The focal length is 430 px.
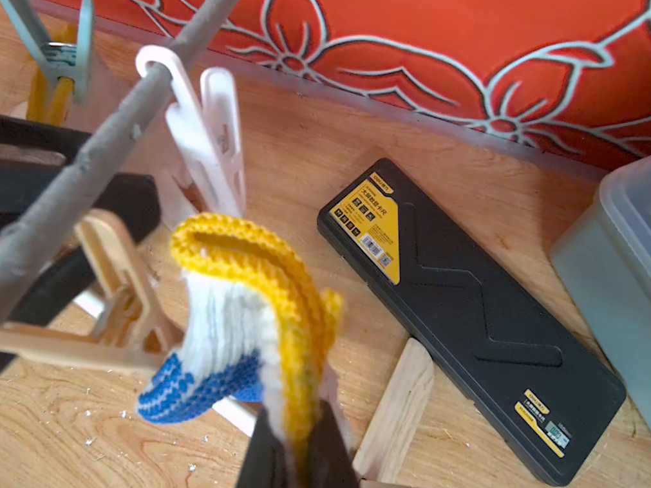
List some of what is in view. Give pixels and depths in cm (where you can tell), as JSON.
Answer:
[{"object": "black case", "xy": [467, 312], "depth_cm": 35.7}, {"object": "blue-dotted glove", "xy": [259, 284]}, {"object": "white clip", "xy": [219, 138]}, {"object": "beige clip", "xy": [104, 319]}]

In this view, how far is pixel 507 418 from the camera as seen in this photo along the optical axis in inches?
13.20

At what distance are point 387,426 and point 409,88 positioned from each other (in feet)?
0.97

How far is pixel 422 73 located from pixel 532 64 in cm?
9.6

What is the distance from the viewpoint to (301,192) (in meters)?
0.41

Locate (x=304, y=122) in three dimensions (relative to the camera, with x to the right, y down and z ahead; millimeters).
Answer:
(-23, -119, 436)

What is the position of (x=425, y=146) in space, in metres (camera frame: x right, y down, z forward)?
(0.099, -0.094, 0.434)

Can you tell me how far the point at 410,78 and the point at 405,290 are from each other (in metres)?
0.20

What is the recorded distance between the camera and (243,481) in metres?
0.08

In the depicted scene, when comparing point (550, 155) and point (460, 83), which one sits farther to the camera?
point (550, 155)

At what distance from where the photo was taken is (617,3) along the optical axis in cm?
31.4

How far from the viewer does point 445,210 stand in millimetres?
412

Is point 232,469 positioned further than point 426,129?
No

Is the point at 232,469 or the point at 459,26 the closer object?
the point at 232,469

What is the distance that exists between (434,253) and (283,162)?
0.16 meters

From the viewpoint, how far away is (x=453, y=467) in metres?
0.34

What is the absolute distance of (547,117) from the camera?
1.389 ft

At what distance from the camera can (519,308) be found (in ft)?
1.19
